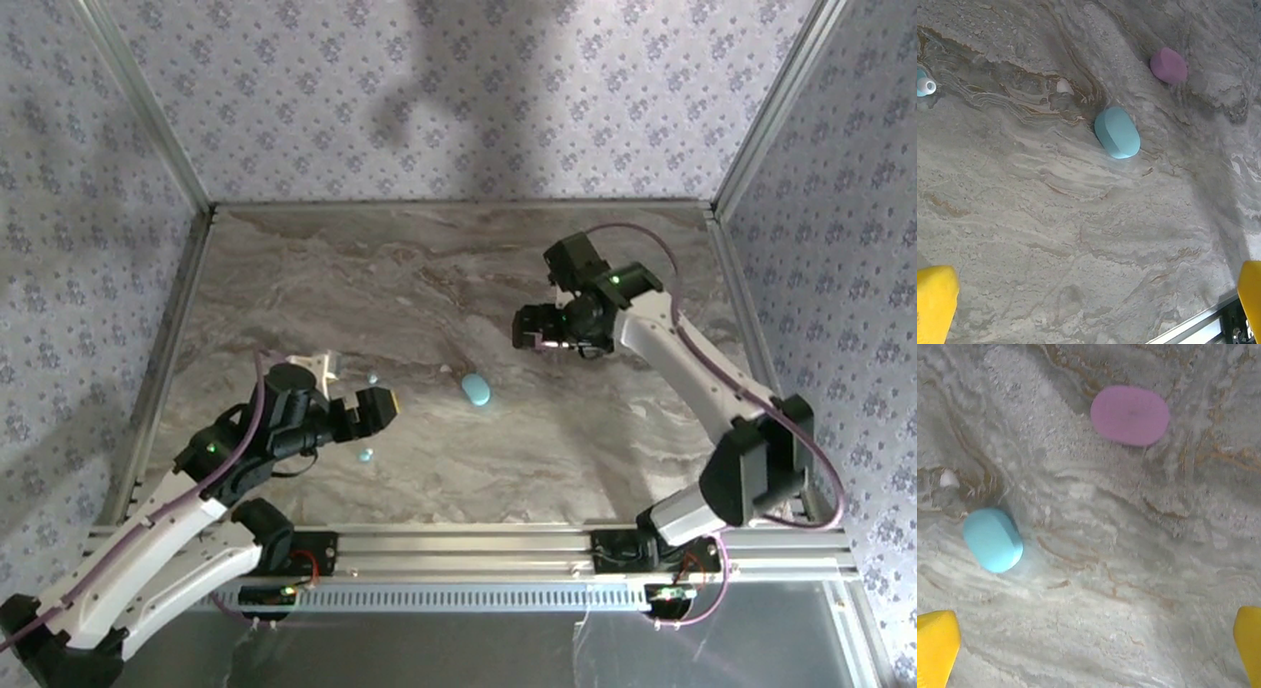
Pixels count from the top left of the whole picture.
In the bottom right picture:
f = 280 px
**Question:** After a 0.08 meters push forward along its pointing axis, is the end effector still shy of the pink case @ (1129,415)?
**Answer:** yes

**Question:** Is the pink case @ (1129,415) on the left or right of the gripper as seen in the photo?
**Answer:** right

